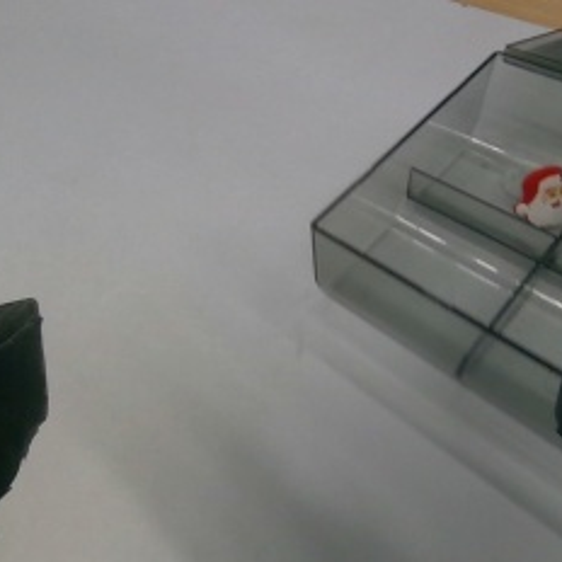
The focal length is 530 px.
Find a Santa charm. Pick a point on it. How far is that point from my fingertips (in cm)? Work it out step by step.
Where the fingertips would meet: at (287, 321), depth ~ 11.2 cm
Santa charm: at (543, 207), depth ~ 20.7 cm
Forward = object depth - fingertip depth = 20.7 - 11.2 = 9.5 cm
Right of the fingertips ~ 10.9 cm
Down from the fingertips ~ -3.9 cm
Straight-line distance = sqrt(forward**2 + right**2 + down**2) = sqrt(9.5**2 + 10.9**2 + (-3.9)**2) = 15.0 cm
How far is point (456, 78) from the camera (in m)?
0.281
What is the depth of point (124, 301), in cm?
22.3
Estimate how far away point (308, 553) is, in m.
0.160
